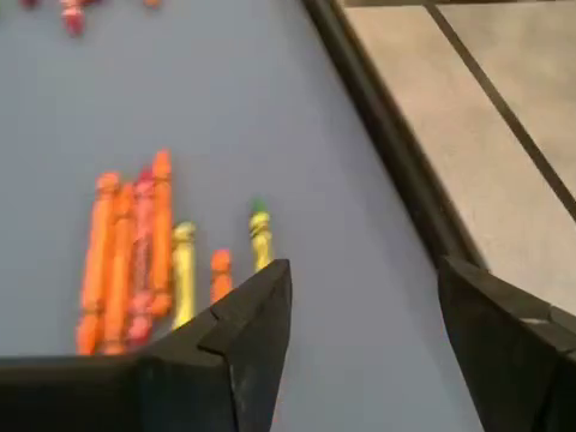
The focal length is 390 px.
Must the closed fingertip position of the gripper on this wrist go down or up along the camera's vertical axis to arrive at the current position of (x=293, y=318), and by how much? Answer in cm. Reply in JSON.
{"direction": "down", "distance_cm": 3.3}

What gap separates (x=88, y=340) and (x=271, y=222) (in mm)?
102

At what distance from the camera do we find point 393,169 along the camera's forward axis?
247mm

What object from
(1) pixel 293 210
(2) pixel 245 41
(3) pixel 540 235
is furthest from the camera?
(3) pixel 540 235

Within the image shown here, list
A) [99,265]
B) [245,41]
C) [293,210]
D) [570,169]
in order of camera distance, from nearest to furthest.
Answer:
[99,265] < [293,210] < [245,41] < [570,169]

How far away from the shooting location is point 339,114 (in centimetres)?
26.6

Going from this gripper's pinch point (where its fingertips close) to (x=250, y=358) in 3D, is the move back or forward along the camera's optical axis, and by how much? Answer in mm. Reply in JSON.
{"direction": "back", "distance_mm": 36}

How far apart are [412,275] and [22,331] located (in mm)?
191

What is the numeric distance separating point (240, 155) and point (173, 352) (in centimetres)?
18.6

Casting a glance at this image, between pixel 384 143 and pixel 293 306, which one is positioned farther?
pixel 384 143

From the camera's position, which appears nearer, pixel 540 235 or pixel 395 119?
pixel 395 119

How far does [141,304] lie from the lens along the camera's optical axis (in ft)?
0.610

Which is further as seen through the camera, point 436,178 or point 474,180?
point 474,180

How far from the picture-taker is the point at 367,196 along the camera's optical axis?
0.785 ft

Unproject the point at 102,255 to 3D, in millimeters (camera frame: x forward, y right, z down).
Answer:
(193, -87, 18)

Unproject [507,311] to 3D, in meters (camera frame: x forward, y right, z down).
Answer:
(0.069, 0.041, 0.018)

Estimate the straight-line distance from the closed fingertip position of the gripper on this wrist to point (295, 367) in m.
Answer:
0.097

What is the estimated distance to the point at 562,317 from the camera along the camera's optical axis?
6.6 cm

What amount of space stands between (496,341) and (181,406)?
0.059 m

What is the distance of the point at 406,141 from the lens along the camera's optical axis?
9.54 inches

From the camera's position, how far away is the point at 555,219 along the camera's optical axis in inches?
53.30

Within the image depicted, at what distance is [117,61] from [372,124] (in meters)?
0.169

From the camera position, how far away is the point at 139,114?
241 mm

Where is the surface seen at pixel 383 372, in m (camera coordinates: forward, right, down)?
(0.191, 0.048, 0.078)

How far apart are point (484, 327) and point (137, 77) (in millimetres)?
248

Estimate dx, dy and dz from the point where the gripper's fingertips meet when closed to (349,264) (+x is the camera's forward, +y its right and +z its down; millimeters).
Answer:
(108, 14, 8)

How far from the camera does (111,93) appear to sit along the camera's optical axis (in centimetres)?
24.5
